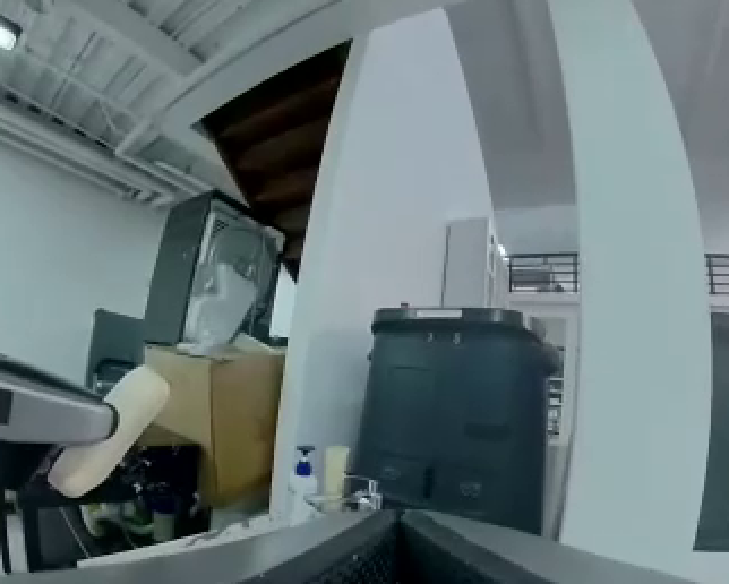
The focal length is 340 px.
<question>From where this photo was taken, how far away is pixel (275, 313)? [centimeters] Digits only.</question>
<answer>226</answer>
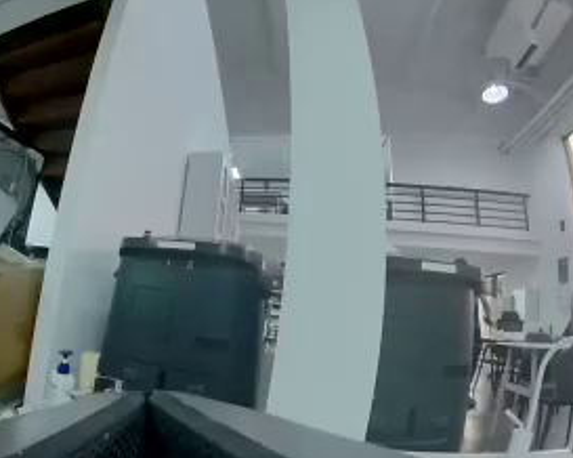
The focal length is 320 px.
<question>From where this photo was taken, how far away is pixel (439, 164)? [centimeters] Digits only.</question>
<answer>663</answer>
